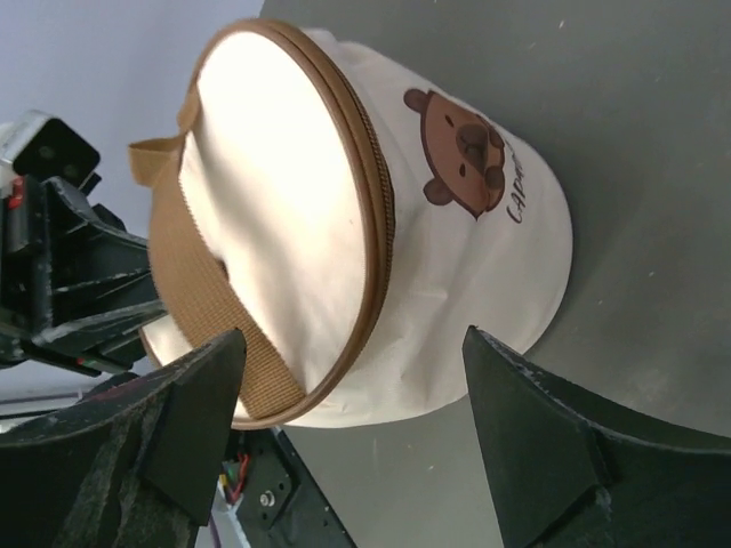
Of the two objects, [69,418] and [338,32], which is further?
[338,32]

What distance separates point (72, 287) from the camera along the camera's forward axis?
0.21 meters

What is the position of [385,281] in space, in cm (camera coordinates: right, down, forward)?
(0.6, 0.1, 13.6)

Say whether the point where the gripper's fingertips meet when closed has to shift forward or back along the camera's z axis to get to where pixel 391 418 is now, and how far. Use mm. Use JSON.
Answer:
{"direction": "forward", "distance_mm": 40}

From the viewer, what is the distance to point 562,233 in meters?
0.24

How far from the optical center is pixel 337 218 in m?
0.14

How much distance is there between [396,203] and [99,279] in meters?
0.16

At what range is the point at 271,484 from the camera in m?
0.40

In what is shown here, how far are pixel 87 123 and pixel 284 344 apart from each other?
0.49 m

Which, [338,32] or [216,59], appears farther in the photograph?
[338,32]

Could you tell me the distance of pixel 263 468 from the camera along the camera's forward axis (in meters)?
0.41

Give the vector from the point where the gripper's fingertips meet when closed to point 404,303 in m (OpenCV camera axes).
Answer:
(0.018, -0.011, 0.008)

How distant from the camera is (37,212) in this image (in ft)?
0.75

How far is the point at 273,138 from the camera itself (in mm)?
155

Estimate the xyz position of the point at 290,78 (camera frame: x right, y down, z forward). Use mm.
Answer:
(-24, -64, 143)

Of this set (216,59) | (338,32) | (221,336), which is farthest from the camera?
(338,32)

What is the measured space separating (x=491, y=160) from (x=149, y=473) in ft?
0.54

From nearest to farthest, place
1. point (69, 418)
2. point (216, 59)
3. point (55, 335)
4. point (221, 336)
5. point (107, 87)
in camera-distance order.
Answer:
point (69, 418)
point (221, 336)
point (216, 59)
point (55, 335)
point (107, 87)

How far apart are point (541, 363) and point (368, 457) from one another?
0.514ft

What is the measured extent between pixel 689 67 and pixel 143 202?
58.7 cm

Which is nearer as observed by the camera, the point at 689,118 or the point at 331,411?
the point at 331,411

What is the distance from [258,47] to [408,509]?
11.65 inches

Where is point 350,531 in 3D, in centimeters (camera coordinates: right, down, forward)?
(-1.2, 19.8, 34.7)

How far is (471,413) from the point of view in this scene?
281mm

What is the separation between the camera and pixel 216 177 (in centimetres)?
17.7

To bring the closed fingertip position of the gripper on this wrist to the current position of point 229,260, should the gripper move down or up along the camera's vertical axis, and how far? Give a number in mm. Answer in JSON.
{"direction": "up", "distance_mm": 26}

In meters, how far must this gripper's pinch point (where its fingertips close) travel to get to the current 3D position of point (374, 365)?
0.02
